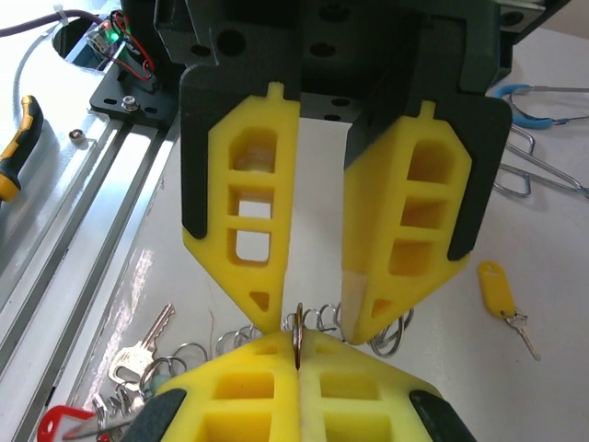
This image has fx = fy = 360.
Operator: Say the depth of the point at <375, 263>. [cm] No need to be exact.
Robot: approximately 9 cm
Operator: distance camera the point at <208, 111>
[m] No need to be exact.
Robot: approximately 0.08 m
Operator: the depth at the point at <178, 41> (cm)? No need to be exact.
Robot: approximately 10 cm
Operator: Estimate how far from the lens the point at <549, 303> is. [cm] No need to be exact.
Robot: approximately 28 cm
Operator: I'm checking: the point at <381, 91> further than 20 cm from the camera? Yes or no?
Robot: no
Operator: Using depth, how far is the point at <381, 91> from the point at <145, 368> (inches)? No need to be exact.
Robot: approximately 8 in
